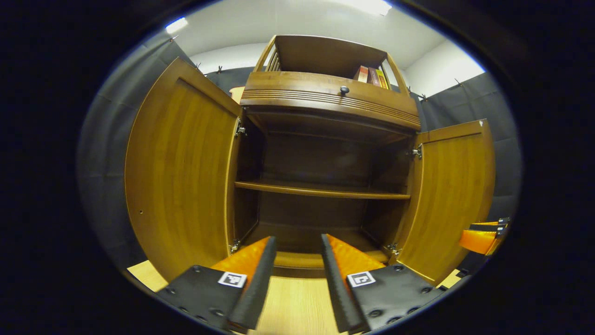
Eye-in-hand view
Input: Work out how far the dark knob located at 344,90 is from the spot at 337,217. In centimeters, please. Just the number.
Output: 69.0
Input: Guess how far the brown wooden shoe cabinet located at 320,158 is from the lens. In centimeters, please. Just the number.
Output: 72.6
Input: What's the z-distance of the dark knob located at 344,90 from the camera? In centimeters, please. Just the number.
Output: 34.9
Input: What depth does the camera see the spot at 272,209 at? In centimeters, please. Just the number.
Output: 72.6
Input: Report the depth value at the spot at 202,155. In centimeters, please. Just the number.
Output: 24.3
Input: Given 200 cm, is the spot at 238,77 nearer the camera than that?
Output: yes
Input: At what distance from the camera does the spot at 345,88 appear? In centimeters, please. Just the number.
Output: 34.8
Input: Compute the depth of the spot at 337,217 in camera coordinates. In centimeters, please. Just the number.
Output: 75.7
